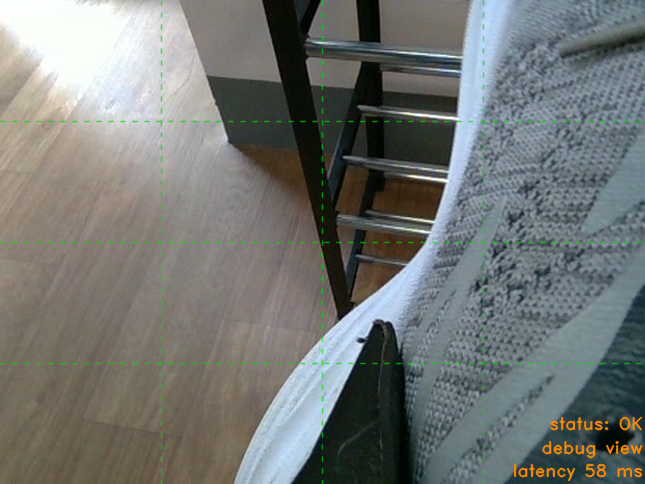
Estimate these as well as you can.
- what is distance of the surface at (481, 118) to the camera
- 10.2 cm.
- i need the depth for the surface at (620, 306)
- 6.5 cm.
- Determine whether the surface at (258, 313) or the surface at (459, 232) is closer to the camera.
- The surface at (459, 232).
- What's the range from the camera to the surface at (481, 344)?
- 7.6 cm.
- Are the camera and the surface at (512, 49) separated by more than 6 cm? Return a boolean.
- True
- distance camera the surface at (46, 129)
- 95.7 cm.
